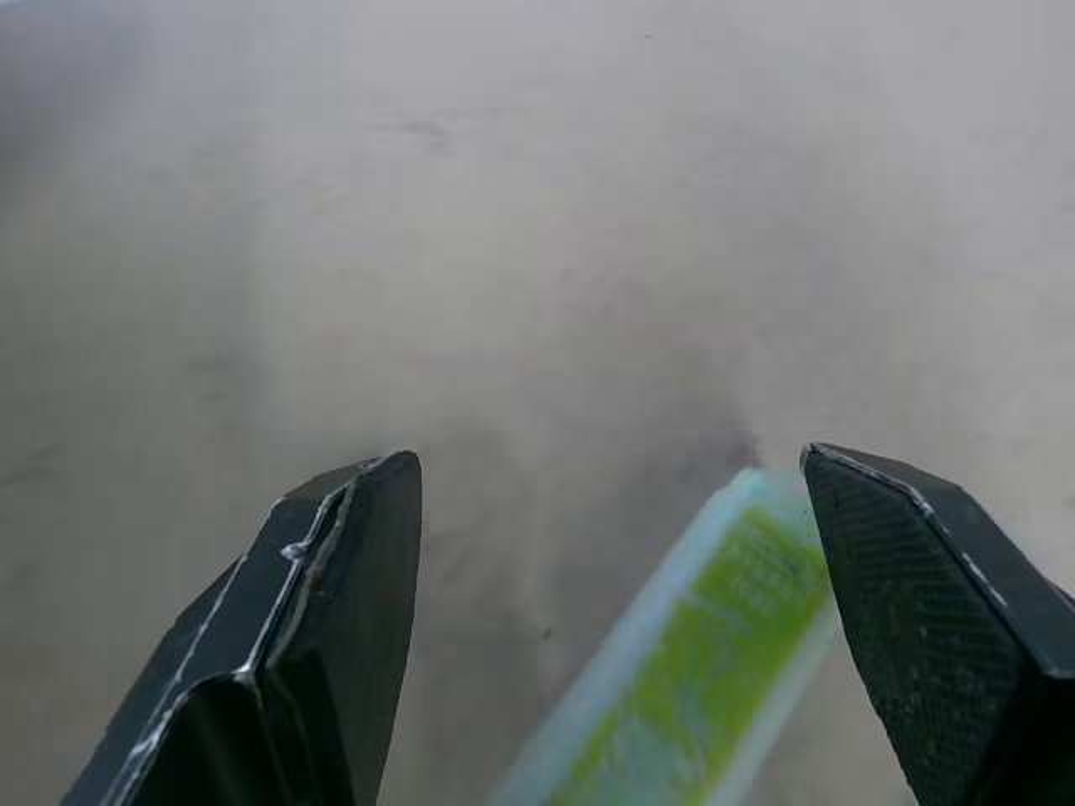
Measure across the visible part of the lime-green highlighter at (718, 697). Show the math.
True span ≈ 2.6 cm
Edges: (618, 623), (774, 739)
Apparent span = sqrt((774 - 618)^2 + (739 - 623)^2) = 194 px
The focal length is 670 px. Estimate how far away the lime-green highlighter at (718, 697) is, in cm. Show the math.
Distance = focal length * true span / apparent span = 670 * 2.6 / 194 = 9.0 cm
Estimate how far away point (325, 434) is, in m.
0.105
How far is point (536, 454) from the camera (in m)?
0.107
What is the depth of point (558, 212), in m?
0.120
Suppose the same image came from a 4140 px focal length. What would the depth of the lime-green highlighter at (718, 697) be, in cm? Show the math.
Distance = focal length * true span / apparent span = 4140 * 2.6 / 194 = 55.5 cm
